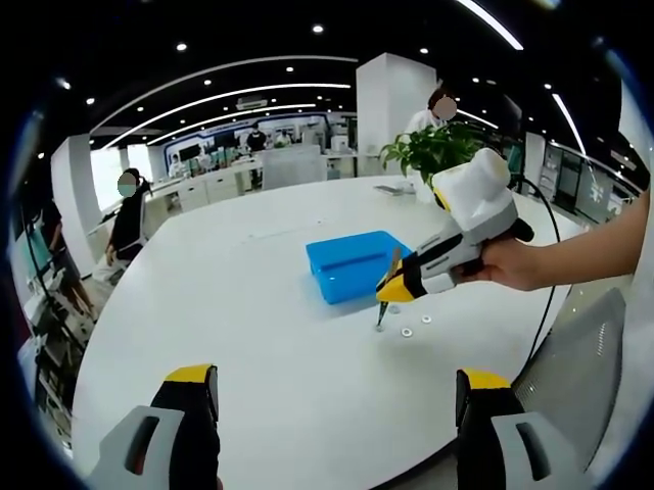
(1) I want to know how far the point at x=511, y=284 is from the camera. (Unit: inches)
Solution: 7.0 in
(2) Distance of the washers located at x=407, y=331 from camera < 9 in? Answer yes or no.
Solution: no
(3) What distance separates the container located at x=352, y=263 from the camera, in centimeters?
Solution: 42.6 cm
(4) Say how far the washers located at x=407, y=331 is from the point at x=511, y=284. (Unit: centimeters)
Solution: 16.0 cm
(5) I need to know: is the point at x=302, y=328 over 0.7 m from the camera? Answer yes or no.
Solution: no
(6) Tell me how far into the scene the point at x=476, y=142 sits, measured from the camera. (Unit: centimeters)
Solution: 56.8 cm
